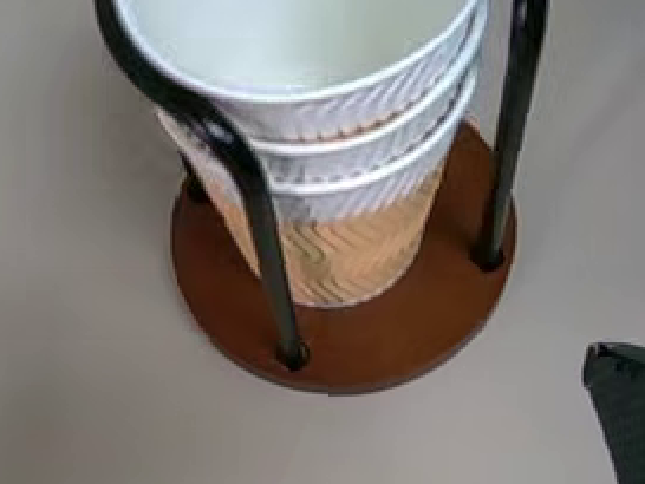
When you look at this picture and think about how far things are from the camera, which would you say is nearer, the spot at pixel (461, 46) or the spot at pixel (138, 216)?
=> The spot at pixel (461, 46).
How much distance separates the camera from the spot at pixel (232, 454)?
=> Approx. 26.8 cm.
The spot at pixel (603, 159): less than 46 cm from camera? Answer yes or no.
=> Yes.
